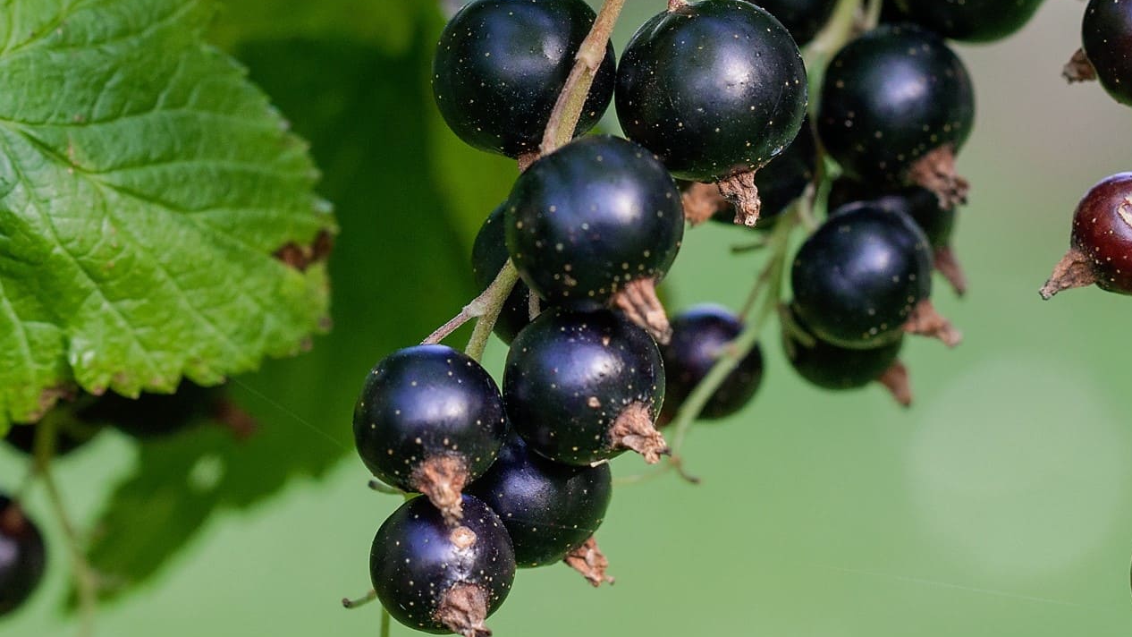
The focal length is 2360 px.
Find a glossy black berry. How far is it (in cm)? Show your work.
Pixel: (595, 226)
Edge pixels: (527, 167), (663, 311)
Size in pixels = √((663 − 527)² + (311 − 167)²) = 198 px
True size ≈ 1.1 cm
Distance from the camera = focal length × true size ÷ size in pixels = 2360 × 1.1 ÷ 198 = 13.1 cm
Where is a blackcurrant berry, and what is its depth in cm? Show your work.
Pixel: (713, 93)
Edge pixels: (671, 9), (757, 220)
Size in pixels = √((757 − 671)² + (220 − 9)²) = 228 px
True size ≈ 1.3 cm
Distance from the camera = focal length × true size ÷ size in pixels = 2360 × 1.3 ÷ 228 = 13.5 cm
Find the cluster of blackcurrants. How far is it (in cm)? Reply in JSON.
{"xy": [646, 200], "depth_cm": 13.0}
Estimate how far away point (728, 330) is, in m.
0.172
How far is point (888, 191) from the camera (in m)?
0.172
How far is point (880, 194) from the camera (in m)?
0.173
